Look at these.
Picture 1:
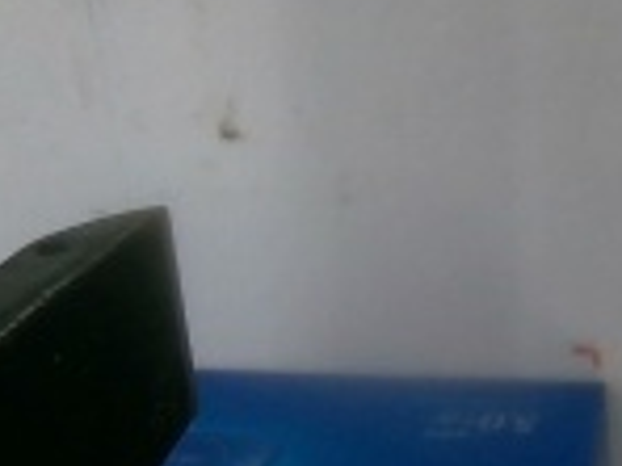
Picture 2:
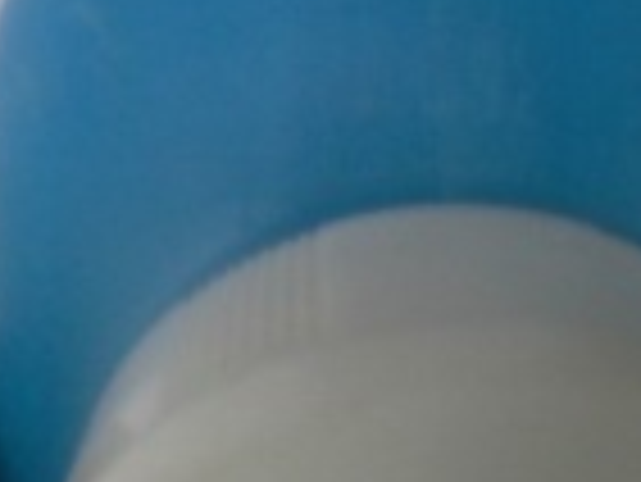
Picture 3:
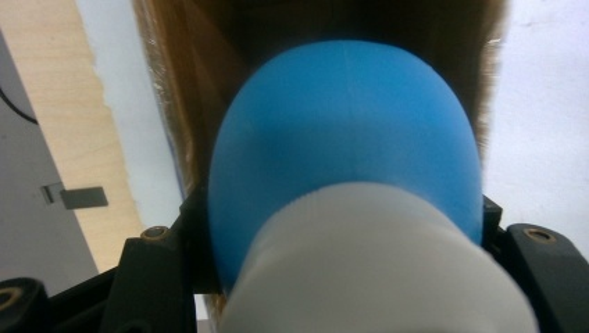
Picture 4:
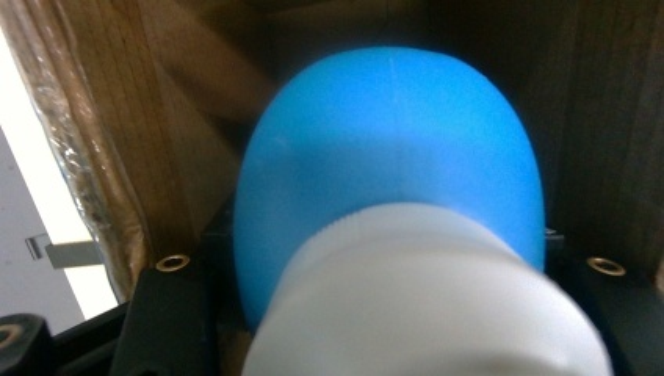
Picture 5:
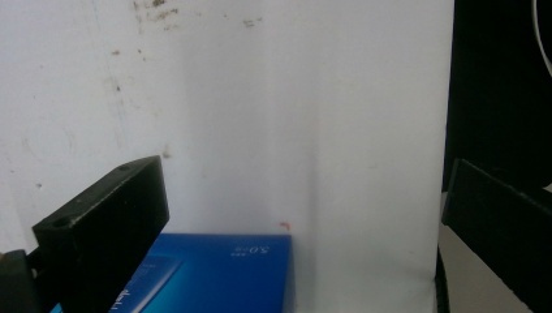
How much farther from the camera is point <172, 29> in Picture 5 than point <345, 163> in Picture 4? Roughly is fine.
17 cm
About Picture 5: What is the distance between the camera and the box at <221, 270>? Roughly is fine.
23 cm
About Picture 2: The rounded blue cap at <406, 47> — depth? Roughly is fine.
7 cm
